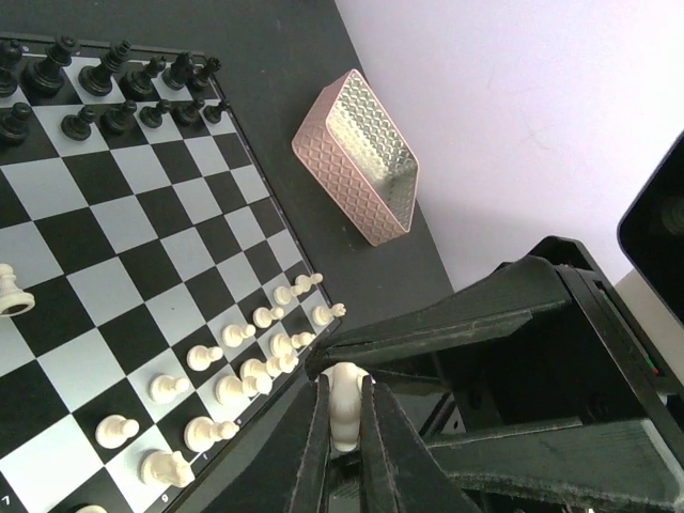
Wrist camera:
So how far away from us is the board at (108, 268) in this picture, in cm? Roughly is fine. Leave out the unit.
24
Which is farther out, the surface at (624, 295) or the surface at (14, 465)?
surface at (14, 465)
So how far is the surface at (416, 292) from the surface at (624, 295), in cm? Roughly is fine. Leave out the unit.
45
Find the depth of the surface at (68, 392). [cm] Roughly is fine. Leave out the unit.
21
Can you estimate how far the surface at (589, 246) is from the surface at (581, 300), in cm? Roughly is fine. Leave out the unit.
61
Which one's further back, the surface at (581, 300) or the surface at (416, 292)?
surface at (416, 292)
Let me check the distance from the surface at (68, 392) to the board at (108, 268). [cm] Roughly is fine. Leave out the unit.
7
